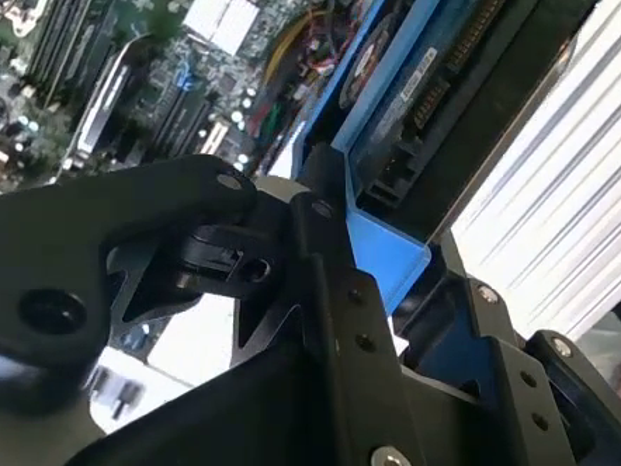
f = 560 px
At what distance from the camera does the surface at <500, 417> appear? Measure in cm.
The camera is 8.2 cm from the surface at <500, 417>.
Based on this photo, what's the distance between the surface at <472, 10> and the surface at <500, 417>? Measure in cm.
It's about 8.3 cm.
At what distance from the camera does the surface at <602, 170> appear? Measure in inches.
18.6 in, roughly.
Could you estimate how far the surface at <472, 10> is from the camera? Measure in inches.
It's 4.6 in away.
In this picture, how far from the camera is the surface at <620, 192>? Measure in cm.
47.9 cm or so.
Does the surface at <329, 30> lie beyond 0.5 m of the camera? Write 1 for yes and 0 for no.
0
